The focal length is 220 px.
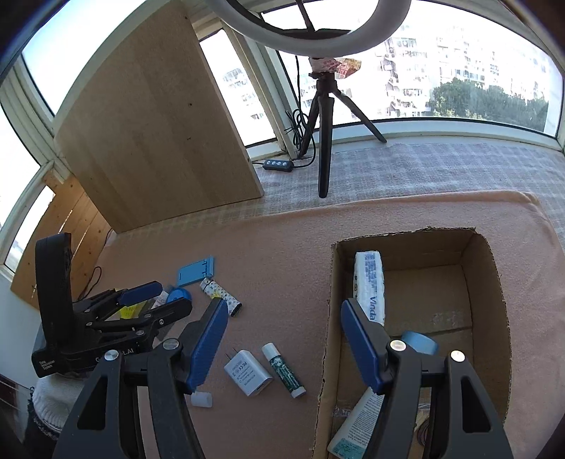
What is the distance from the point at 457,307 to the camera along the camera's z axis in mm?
179

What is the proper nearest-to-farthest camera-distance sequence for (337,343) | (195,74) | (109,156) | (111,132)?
(337,343)
(195,74)
(111,132)
(109,156)

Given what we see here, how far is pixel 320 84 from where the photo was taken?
0.832 feet

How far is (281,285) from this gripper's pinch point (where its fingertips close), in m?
0.153

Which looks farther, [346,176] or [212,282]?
[346,176]

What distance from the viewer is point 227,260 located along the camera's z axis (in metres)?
0.337

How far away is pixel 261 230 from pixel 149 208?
12.83 inches

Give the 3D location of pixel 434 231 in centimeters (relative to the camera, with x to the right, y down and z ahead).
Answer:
(15.1, -1.4, 17.9)

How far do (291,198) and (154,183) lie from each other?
304mm

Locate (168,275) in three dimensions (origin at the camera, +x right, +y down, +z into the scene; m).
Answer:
(-0.218, 0.058, 0.369)

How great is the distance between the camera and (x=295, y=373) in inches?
8.39

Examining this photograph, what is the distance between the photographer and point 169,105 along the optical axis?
0.274 metres

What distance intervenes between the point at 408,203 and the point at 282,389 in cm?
29.9

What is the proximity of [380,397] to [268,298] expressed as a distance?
0.183 meters

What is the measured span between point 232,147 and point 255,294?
0.774 ft

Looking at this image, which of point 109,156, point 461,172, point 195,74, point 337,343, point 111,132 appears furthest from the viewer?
point 109,156

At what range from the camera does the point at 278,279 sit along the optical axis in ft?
0.947

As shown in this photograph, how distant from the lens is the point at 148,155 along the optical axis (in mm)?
352

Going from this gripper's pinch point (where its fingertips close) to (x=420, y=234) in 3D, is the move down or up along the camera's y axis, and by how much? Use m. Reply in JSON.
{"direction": "up", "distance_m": 0.047}

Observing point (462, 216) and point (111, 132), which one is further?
point (111, 132)

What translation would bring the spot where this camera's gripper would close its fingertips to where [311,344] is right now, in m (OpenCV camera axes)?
(0.031, 0.076, 0.097)

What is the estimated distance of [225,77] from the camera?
341mm

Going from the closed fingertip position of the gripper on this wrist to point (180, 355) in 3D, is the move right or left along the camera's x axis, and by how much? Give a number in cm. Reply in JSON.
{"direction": "left", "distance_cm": 4.1}

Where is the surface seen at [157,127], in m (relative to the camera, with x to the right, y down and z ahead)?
(-0.228, -0.214, 0.304)

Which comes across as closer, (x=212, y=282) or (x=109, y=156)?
(x=212, y=282)

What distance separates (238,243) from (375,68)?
434 mm

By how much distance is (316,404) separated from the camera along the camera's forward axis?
7.31 inches
